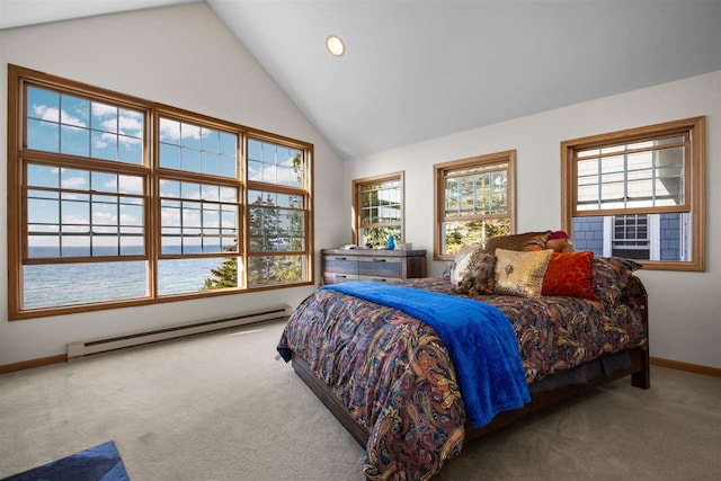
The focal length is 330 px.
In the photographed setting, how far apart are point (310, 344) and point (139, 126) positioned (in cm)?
311

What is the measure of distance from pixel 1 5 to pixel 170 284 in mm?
2627

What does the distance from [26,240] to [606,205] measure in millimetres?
5361

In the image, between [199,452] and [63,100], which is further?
[63,100]

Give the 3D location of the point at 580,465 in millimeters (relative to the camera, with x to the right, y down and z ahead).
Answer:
(1056, 1080, 1561)

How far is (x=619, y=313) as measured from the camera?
7.41 feet

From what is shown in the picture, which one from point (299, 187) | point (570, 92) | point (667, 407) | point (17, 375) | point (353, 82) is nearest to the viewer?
point (667, 407)

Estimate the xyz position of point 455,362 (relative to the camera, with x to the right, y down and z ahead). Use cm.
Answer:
(42, 54, 145)

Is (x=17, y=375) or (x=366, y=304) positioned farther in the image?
(x=17, y=375)

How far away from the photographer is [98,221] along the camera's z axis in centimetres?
329

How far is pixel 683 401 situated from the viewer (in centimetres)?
220

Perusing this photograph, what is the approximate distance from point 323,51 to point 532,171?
2748mm

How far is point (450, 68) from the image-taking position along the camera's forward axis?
3.41 m

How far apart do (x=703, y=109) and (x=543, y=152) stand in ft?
3.85

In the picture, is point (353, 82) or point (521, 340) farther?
point (353, 82)

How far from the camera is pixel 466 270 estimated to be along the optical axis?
2521 millimetres

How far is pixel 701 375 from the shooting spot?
2.64 m

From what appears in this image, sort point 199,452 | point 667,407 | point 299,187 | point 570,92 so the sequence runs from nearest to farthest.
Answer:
point 199,452
point 667,407
point 570,92
point 299,187

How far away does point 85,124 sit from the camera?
3221 mm

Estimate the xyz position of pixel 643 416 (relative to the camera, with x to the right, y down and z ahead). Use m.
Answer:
(1.75, 1.09, 2.01)

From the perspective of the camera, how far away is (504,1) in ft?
8.82

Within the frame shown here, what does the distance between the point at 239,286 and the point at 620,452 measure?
3.99 m

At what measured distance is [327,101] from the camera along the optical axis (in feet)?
14.9
